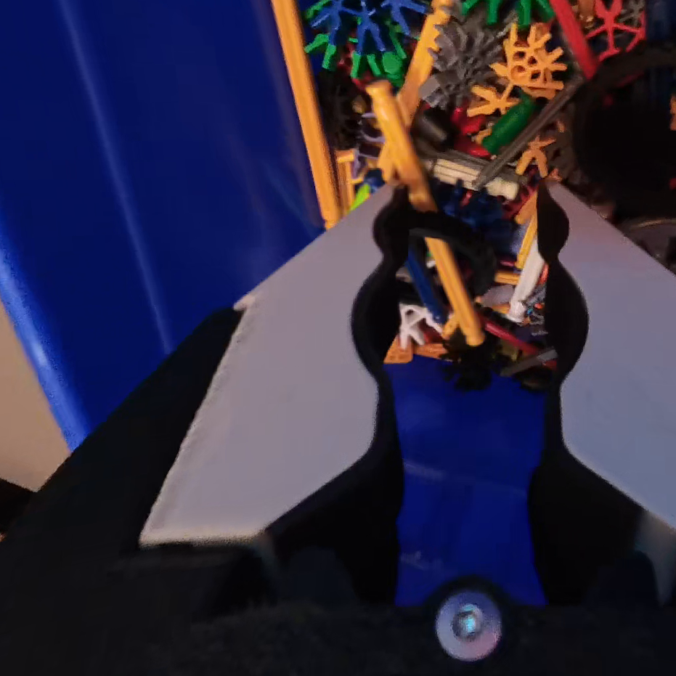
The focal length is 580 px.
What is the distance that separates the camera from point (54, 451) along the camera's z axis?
421 mm

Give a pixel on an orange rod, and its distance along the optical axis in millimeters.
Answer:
[451, 283], 162 millimeters

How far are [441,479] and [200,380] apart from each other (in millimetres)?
113

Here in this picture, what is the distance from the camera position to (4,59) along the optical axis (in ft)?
0.343

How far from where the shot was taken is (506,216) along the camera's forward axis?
6.19 inches

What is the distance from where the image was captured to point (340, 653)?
2.18 inches

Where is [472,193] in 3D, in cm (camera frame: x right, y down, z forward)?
(3.8, -4.0, 15.3)

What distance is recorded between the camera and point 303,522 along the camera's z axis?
7.0 centimetres

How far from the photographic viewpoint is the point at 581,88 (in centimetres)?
12.4

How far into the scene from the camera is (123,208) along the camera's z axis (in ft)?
0.437

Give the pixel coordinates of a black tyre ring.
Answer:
(666, 134)

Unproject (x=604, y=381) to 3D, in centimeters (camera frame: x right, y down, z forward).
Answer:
(3.7, 0.6, 7.5)

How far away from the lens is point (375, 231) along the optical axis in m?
0.113
